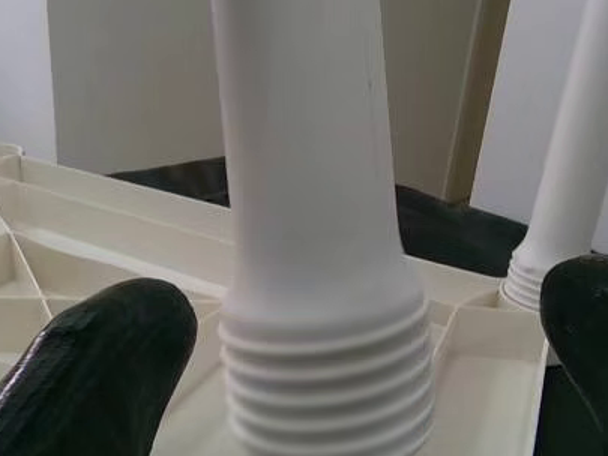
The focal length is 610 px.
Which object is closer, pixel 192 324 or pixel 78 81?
pixel 192 324

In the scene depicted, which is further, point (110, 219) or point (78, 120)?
point (78, 120)

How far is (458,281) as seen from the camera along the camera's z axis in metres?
0.302

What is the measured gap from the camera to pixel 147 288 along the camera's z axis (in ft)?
0.301

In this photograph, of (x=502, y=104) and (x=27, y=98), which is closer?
(x=502, y=104)

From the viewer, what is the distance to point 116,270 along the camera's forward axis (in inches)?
12.77

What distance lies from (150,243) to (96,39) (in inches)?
25.30

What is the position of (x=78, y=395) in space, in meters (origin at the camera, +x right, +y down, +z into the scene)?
(-0.025, 0.018, 0.067)

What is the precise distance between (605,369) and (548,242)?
0.704 ft

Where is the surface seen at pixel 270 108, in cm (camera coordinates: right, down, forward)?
(-0.5, -1.8, 9.2)

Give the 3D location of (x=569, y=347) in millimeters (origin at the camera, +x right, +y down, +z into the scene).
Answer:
(41, 18, 91)

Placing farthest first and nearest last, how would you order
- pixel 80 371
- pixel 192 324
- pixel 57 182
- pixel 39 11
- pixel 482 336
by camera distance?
pixel 39 11 > pixel 57 182 > pixel 482 336 > pixel 192 324 > pixel 80 371

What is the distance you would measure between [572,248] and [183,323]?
9.37 inches

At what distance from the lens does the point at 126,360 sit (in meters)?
0.076

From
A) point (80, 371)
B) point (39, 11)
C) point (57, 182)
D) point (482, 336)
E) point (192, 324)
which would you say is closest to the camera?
point (80, 371)

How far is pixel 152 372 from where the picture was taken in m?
0.082

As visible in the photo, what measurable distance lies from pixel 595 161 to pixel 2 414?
0.281 meters

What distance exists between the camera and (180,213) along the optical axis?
1.131 ft

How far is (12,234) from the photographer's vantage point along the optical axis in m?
0.340

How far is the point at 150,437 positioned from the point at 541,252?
0.796 ft

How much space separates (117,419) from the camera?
72mm

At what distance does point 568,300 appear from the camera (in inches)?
3.60
